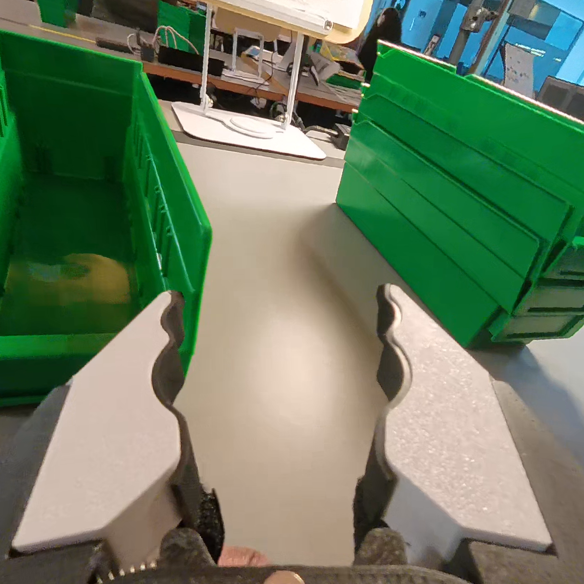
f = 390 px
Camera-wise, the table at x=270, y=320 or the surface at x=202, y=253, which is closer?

The surface at x=202, y=253.

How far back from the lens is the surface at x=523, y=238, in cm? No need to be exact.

About 27 cm.

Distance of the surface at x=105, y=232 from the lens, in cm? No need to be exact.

About 31 cm.

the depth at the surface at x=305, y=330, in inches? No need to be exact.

About 11 in.

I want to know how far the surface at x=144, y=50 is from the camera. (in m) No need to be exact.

About 1.55 m.

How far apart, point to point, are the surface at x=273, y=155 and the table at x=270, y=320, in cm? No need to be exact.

About 38 cm.

